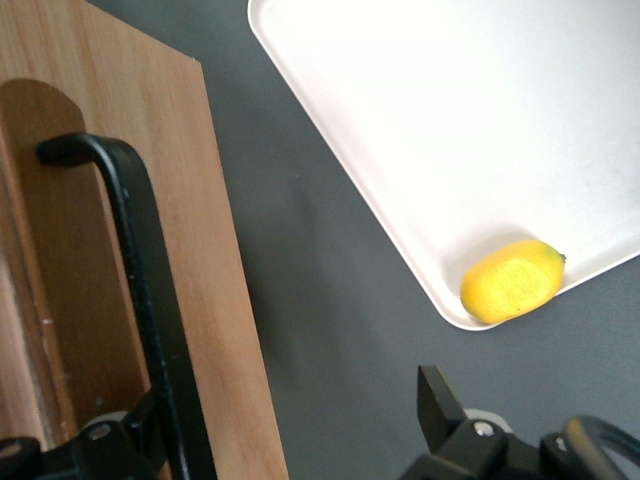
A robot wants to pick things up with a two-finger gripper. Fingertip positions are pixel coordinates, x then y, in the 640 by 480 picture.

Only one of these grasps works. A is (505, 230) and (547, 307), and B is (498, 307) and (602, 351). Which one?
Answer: A

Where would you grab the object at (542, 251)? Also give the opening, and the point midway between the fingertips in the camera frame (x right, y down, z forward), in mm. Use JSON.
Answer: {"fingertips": [[483, 241], [535, 312]], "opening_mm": 71, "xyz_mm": [152, 30, 316]}

